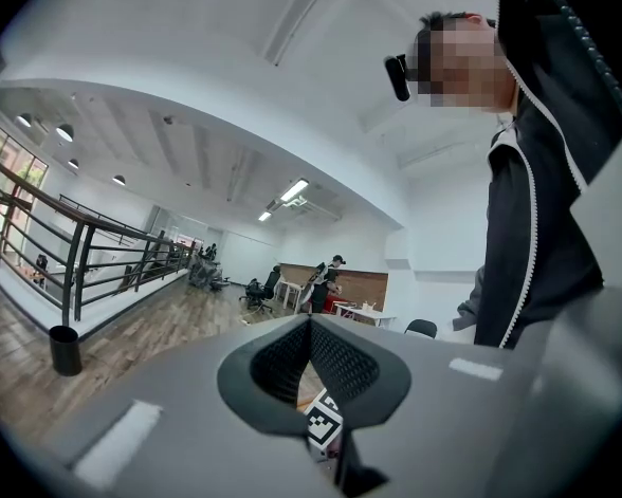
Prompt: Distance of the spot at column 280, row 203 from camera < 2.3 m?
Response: Nope.

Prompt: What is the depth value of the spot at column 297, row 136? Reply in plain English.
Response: Around 1.35 m.

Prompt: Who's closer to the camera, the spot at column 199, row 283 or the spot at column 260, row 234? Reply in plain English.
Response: The spot at column 199, row 283 sits closer.

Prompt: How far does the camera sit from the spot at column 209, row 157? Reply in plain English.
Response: Approximately 3.48 m.

